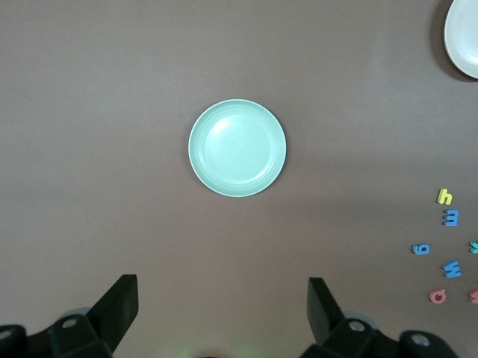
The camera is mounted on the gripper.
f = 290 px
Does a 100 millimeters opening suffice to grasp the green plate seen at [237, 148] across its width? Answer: No.
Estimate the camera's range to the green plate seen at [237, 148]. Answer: 612 millimeters.
